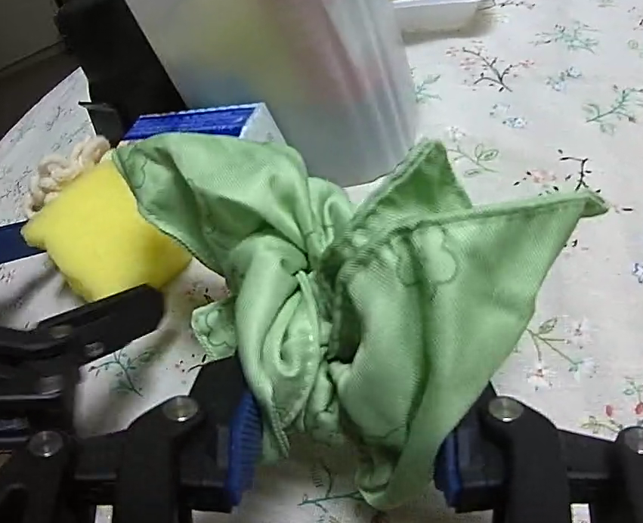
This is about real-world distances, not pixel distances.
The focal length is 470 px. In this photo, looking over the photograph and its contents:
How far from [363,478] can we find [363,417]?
28 mm

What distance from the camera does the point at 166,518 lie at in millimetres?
59

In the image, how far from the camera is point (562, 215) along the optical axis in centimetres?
7.9

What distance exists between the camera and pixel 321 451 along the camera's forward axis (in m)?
0.140

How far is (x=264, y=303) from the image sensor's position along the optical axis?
3.64 inches

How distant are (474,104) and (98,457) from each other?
0.224 meters

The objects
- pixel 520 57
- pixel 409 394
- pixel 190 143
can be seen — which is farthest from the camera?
pixel 520 57

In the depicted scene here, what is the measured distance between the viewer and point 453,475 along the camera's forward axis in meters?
0.072

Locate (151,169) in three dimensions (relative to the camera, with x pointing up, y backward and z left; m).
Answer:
(0.026, -0.127, 0.050)

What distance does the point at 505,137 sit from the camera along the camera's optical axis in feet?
0.660

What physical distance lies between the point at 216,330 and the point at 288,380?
3.7 centimetres

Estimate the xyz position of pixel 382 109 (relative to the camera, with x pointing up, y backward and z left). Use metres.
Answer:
(0.065, -0.189, -0.026)

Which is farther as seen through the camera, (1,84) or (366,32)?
(1,84)

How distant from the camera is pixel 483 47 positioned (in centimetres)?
25.4

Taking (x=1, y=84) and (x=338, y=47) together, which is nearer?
(x=338, y=47)

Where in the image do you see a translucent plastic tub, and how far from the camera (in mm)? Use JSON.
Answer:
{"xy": [277, 44], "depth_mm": 161}

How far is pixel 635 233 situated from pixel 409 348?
13.0cm

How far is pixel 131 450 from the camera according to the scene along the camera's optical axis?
7.2 cm
